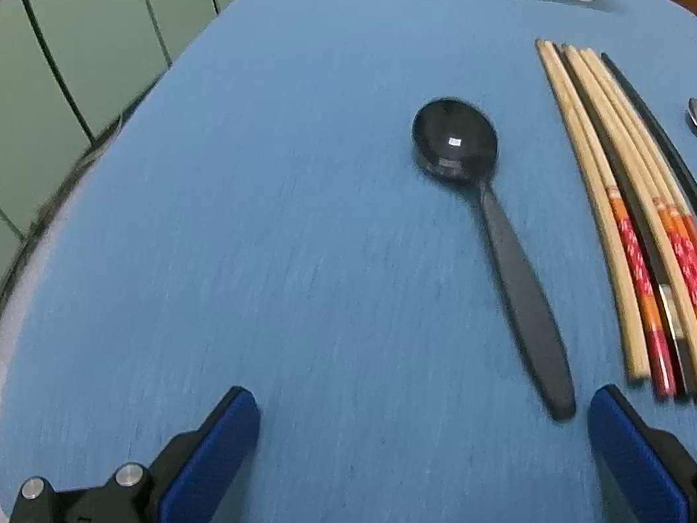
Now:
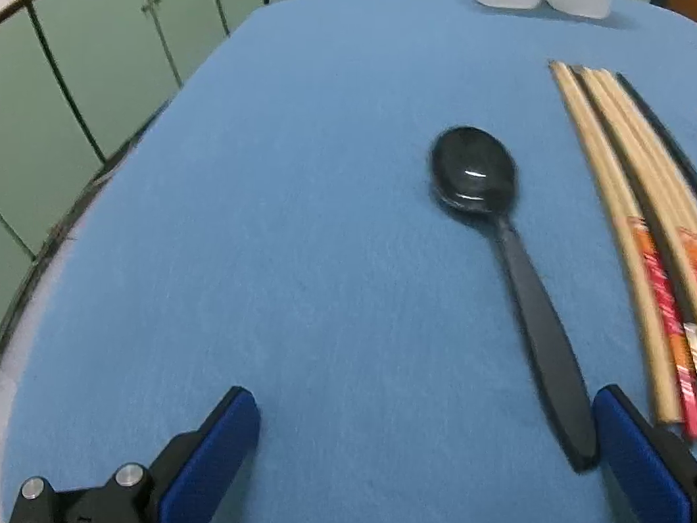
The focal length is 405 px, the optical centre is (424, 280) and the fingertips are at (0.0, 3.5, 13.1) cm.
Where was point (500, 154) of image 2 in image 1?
[481, 123]
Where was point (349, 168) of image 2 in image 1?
[336, 139]
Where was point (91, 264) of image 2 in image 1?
[81, 251]
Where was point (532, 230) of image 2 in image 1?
[511, 195]
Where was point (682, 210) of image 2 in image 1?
[657, 181]
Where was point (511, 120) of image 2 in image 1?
[495, 94]
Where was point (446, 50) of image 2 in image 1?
[433, 27]
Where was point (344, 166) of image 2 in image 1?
[332, 137]
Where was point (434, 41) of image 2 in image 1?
[423, 19]
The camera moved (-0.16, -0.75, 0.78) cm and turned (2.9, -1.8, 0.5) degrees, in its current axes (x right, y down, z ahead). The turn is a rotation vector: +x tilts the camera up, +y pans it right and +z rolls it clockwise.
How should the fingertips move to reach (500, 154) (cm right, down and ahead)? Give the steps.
In image 1: (481, 123)
Lens distortion: small
Without the rotation = (481, 123) rotated by (-2.9, 1.8, -0.5) degrees = (492, 145)
Parallax in y = 145 - 154 = -9 px, too small to triangulate
Estimated depth: about 16.3 cm
Right of the camera: about 3.2 cm
Down from the camera: about -5.3 cm
Offset = (right, down, depth) - fingertips = (3.2, -5.3, 16.3) - (0.0, 3.5, 13.1) = (3.2, -8.8, 3.2) cm
Between the fingers? no
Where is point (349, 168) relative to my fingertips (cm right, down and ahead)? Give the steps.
In image 1: (336, 139)
Lens distortion: small
Without the rotation = (336, 139) rotated by (-2.9, 1.8, -0.5) degrees = (349, 163)
Parallax in y = 163 - 168 = -5 px, too small to triangulate
Estimated depth: about 18.5 cm
Right of the camera: about -3.6 cm
Down from the camera: about -5.3 cm
Offset = (right, down, depth) - fingertips = (-3.6, -5.3, 18.5) - (0.0, 3.5, 13.1) = (-3.6, -8.8, 5.4) cm
Between the fingers? no
